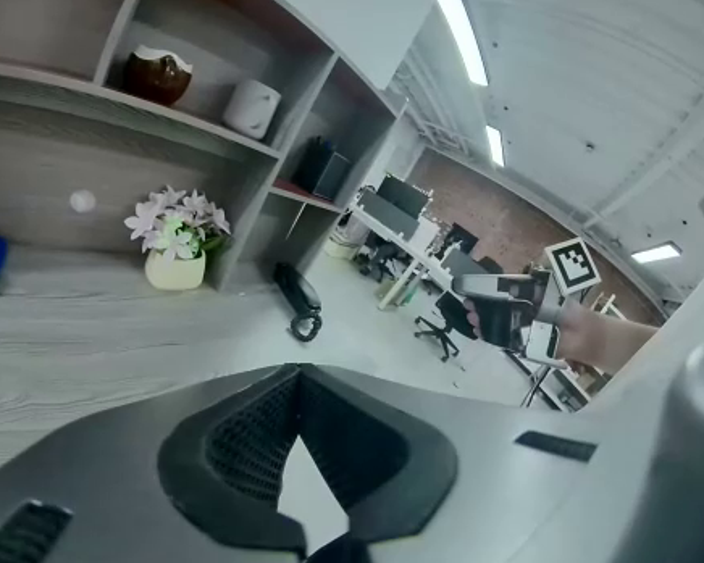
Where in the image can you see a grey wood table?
(5, 354)

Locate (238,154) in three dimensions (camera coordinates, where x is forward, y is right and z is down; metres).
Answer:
(0.427, -0.233, -0.268)

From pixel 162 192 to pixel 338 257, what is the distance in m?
2.792

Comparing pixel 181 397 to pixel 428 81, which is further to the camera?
pixel 428 81

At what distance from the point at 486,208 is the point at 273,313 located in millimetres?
4888

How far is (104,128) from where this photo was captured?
8.66 inches

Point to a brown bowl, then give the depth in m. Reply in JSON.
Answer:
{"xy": [155, 75], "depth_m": 0.177}

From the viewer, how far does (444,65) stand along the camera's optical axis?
223.3 cm

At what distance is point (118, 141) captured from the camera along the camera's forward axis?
253 millimetres

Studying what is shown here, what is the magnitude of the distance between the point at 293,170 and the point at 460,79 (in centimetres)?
320.6

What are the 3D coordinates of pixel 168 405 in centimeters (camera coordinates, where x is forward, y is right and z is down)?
(6.5, -5.9, 4.5)

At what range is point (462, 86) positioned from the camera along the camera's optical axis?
8.183 ft

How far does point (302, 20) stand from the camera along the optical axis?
0.770 feet

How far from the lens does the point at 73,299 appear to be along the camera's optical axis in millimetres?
244

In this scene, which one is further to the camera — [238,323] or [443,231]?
[443,231]

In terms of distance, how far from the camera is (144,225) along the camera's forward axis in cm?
29.3

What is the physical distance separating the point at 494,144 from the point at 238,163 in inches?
163.21

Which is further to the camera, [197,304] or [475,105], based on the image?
[475,105]

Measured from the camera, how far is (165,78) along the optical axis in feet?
0.613

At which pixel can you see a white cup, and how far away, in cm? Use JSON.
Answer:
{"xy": [251, 107], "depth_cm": 31.3}
